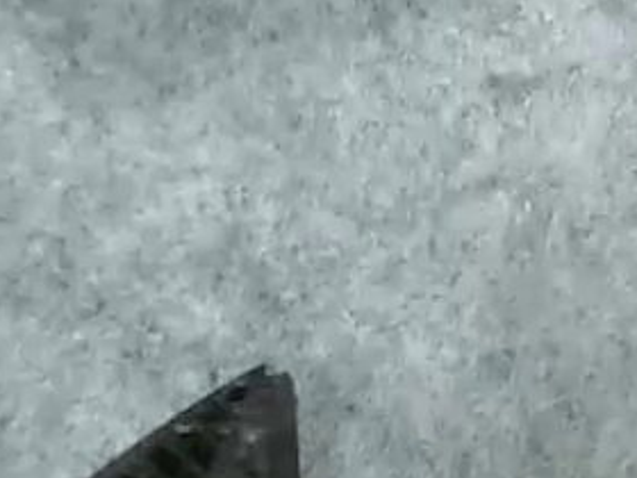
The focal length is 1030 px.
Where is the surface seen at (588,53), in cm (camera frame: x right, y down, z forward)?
(4.1, -2.8, 15.8)

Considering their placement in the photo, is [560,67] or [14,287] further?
[560,67]

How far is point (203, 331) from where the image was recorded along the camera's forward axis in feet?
0.46

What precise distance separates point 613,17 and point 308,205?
0.06 meters

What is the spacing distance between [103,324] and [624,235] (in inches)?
3.14

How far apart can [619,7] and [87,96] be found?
8.2cm

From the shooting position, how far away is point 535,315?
15.5 cm

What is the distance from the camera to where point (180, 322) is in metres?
0.14

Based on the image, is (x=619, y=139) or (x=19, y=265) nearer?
(x=19, y=265)

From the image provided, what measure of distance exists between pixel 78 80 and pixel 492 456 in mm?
80

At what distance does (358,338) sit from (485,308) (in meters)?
0.02

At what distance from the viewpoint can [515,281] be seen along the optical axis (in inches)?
6.06

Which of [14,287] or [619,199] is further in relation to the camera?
[619,199]

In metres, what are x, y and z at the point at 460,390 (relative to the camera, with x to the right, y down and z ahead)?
(0.021, 0.022, 0.151)

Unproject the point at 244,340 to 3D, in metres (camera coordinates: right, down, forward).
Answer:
(-0.010, 0.014, 0.143)

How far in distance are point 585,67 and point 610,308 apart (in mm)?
37

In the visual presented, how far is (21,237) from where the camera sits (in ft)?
0.44

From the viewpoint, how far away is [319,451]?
0.478ft

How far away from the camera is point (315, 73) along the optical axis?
14.6 centimetres

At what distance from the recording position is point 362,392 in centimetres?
14.7

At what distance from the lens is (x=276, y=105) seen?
0.14m
